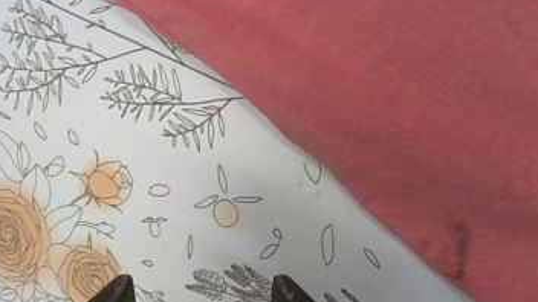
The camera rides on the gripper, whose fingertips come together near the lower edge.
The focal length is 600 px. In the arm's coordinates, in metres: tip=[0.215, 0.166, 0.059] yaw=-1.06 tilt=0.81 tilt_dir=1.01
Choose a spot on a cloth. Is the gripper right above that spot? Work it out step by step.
Cloth: pixel (456, 17)
Spot straight below the gripper: (271, 246)
Gap right in the image ~ 0.050 m
Gap up in the image ~ 0.067 m
Image right, in the arm's axes = (cos(yaw), sin(yaw)) = (cos(-1.06), sin(-1.06)) = (0.489, -0.872)
Image up, in the arm's axes = (-sin(yaw), cos(yaw)) = (0.872, 0.489)
Move = gap right * image right + gap up * image up = 0.050 * (0.489, -0.872) + 0.067 * (0.872, 0.489) = (0.083, -0.011) m
Target = tip + move = (0.215, 0.166) + (0.083, -0.011) = (0.298, 0.155) m
Length of the move = sqrt(0.083**2 + (-0.011)**2) = 0.084 m
Lined up (within 0.02 m)? 0.084 >= 0.02, so no
